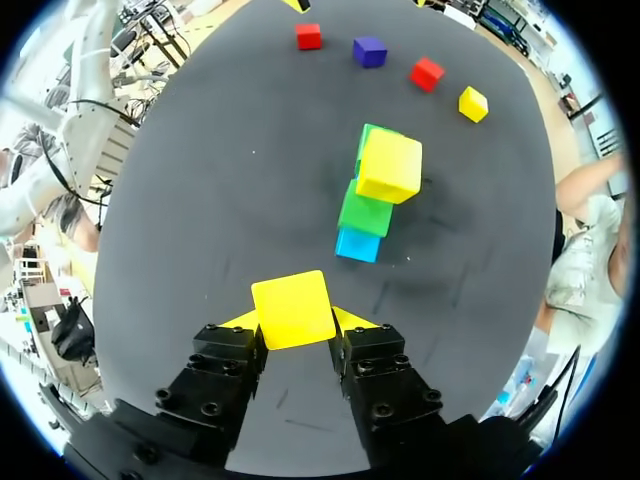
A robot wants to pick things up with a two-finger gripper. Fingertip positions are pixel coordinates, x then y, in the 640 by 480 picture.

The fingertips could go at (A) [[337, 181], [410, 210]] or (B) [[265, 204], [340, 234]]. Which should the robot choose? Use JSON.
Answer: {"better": "A", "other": "misses"}

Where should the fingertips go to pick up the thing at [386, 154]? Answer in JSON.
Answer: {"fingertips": [[332, 178], [416, 207]]}

